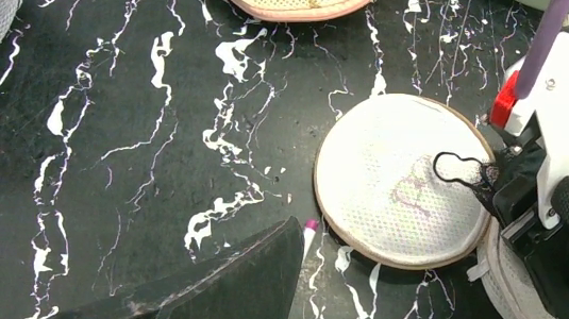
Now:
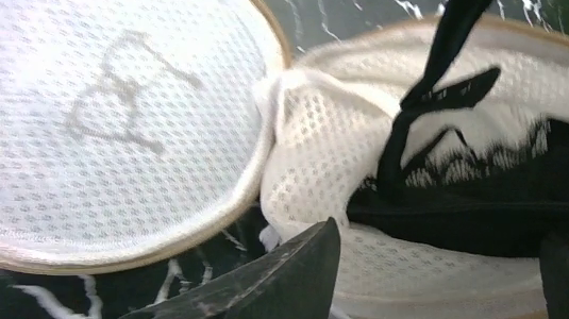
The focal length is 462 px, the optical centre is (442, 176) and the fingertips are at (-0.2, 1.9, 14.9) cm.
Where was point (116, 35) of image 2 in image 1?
[419, 155]
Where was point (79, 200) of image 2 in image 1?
[386, 232]
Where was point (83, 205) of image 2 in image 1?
[387, 235]
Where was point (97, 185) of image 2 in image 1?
[399, 226]
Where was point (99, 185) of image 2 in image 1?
[400, 226]
